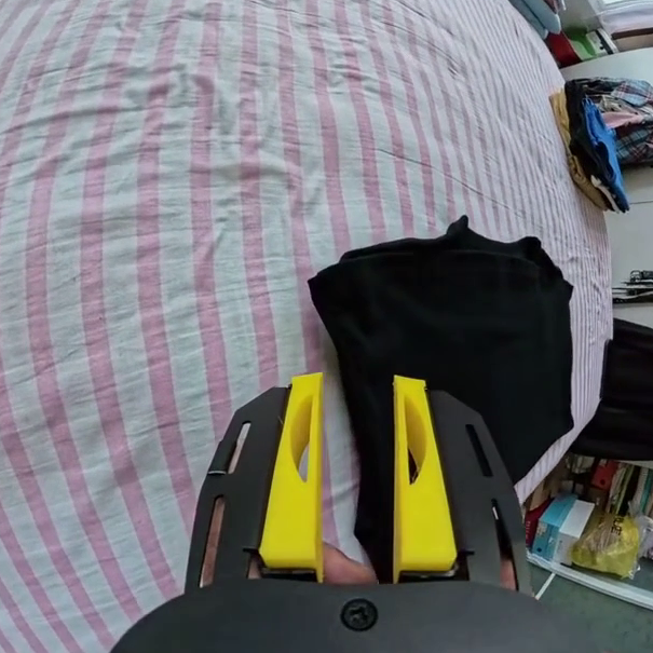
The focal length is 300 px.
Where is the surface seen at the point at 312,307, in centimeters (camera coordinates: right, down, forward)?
(-1.1, -1.6, 24.5)

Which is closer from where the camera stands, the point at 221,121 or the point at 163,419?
the point at 163,419

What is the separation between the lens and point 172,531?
0.581 ft

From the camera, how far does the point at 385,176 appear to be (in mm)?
287

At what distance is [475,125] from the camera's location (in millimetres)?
382

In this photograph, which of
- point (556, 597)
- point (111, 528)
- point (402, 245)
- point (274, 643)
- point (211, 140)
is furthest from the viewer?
point (556, 597)

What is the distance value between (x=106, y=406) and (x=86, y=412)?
0.048 ft

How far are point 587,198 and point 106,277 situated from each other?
117.4 centimetres

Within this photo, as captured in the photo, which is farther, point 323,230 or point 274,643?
point 323,230

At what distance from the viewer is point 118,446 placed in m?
0.166

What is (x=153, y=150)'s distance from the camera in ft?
0.613

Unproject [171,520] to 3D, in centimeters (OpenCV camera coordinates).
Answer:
(-11.9, 13.8, 17.9)

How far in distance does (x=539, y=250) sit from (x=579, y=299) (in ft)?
1.075

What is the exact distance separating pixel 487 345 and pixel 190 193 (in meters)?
0.355

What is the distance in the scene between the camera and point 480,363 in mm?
344

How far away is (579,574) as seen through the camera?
1064mm

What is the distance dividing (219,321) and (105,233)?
0.102 m

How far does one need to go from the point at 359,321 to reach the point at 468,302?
0.160 meters

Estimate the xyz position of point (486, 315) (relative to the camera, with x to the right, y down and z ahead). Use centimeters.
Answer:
(19.6, -1.8, 34.5)

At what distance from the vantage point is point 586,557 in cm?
105.8

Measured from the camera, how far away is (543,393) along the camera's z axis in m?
0.444

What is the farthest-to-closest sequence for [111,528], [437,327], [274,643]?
[437,327] > [111,528] > [274,643]
